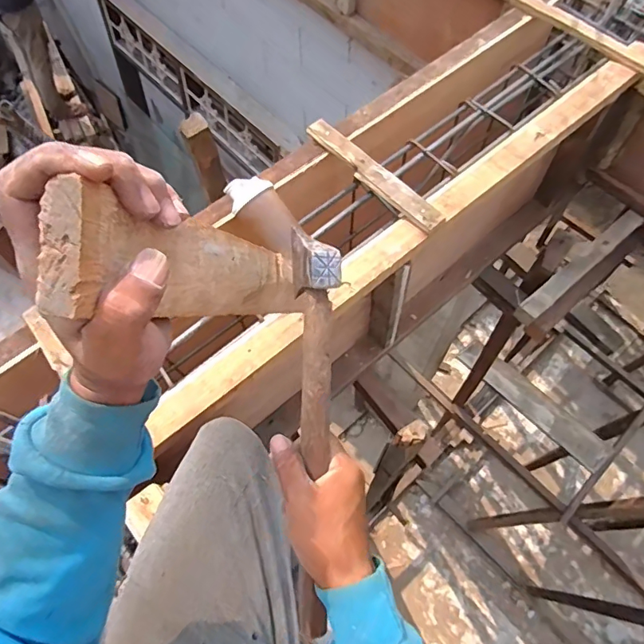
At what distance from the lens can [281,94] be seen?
2.312 m

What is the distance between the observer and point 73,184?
0.626 feet

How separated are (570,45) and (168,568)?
1331mm

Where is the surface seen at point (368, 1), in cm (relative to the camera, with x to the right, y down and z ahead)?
(15.1, -103.7, 154.2)

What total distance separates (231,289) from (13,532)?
0.206 meters

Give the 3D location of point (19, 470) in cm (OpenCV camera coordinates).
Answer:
(-17.3, 8.5, 27.2)

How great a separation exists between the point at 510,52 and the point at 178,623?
1.265 meters

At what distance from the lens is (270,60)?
228.0 cm

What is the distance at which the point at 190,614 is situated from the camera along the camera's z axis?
0.504 meters

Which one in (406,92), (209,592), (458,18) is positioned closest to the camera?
(209,592)

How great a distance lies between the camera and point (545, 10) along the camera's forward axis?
3.410ft

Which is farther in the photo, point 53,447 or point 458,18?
point 458,18

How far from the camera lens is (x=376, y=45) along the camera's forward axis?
162.1cm

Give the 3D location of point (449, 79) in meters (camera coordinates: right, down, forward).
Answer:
(0.273, -0.517, 1.014)

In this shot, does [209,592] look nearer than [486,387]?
Yes

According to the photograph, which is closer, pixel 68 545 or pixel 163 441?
pixel 68 545

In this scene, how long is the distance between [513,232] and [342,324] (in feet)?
1.996

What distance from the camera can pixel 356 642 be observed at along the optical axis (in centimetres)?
33.5

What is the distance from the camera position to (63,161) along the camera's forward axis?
0.620 feet

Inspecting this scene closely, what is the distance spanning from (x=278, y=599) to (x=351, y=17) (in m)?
1.734

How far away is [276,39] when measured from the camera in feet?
7.116

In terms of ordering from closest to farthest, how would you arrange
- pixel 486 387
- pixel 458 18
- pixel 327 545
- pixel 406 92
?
1. pixel 327 545
2. pixel 406 92
3. pixel 458 18
4. pixel 486 387

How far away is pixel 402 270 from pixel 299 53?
166.5cm
